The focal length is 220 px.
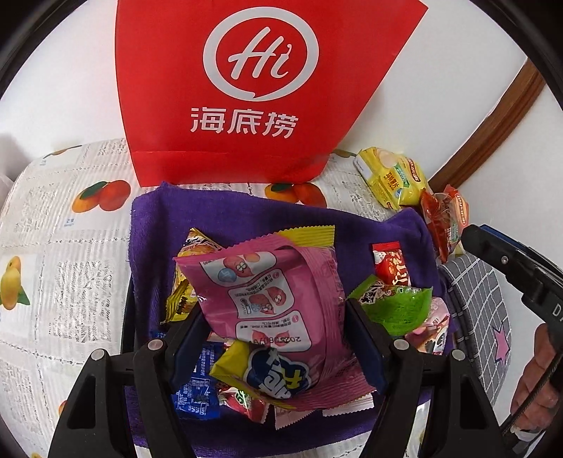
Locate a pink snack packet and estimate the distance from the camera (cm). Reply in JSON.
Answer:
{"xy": [278, 299], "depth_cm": 9.1}

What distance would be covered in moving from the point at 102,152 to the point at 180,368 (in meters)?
0.31

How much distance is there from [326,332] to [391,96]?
375mm

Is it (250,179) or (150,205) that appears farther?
(250,179)

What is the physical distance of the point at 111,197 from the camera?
186 mm

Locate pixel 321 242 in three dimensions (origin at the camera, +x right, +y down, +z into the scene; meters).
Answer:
(0.027, -0.001, 0.134)

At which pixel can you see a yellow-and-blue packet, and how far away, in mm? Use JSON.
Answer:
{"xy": [267, 377], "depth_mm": 85}

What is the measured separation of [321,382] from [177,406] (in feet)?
0.29

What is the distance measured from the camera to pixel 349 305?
0.328 feet

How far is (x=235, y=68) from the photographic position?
4.57 inches

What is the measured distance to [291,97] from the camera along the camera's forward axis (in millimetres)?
148

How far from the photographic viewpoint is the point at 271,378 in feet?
0.28

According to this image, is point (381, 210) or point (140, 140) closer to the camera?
point (140, 140)

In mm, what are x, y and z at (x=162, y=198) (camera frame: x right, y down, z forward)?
(-99, -40, 166)

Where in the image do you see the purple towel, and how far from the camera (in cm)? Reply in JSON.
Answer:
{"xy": [239, 215], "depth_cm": 19.2}

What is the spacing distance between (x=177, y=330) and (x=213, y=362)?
0.198 ft

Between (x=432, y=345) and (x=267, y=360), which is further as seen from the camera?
(x=432, y=345)

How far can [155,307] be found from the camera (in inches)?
5.57

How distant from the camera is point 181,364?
0.07m

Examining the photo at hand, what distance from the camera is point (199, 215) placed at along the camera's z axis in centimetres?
18.2
